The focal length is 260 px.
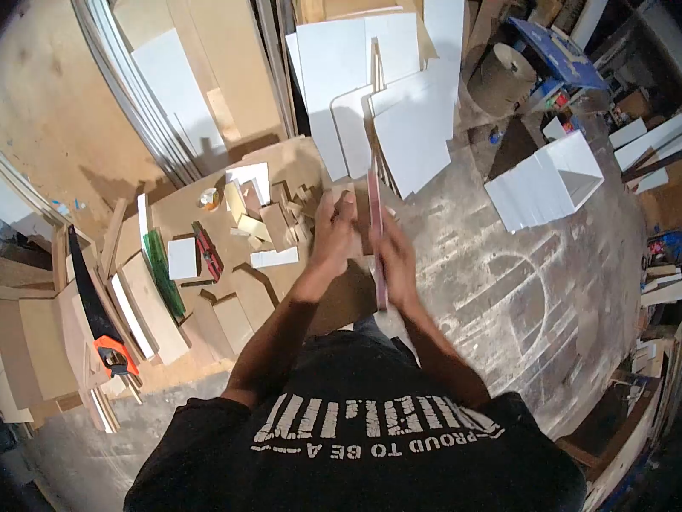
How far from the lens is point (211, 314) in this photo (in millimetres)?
611

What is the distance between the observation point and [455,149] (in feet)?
5.251

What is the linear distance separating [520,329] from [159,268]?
6.798 feet

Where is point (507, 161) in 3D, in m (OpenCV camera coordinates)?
(1.342, -0.752, 1.703)

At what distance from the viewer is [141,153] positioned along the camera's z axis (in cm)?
89.3

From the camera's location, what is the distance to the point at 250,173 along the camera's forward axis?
0.678 meters

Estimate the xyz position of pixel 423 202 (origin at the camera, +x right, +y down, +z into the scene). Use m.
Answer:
(0.516, -0.335, 1.560)

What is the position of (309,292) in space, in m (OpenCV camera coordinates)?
(-0.047, 0.053, 0.382)

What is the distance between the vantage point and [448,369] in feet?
1.140

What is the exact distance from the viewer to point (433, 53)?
1.066 meters

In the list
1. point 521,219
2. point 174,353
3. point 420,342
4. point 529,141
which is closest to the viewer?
point 420,342

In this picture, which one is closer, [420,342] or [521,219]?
[420,342]

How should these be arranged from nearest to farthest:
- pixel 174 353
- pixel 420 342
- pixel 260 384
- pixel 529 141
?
pixel 260 384
pixel 420 342
pixel 174 353
pixel 529 141

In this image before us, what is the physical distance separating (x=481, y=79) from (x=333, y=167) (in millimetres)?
1502

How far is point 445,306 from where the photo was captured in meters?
1.514

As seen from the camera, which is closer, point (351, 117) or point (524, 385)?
point (351, 117)

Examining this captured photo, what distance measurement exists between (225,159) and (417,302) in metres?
1.209

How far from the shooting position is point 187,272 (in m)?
0.617

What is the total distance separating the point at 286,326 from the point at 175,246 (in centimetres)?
47.1

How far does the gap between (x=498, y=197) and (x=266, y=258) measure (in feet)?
5.021

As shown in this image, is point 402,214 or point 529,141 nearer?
point 402,214

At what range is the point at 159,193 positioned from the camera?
1.129 m

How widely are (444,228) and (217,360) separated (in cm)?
142.3
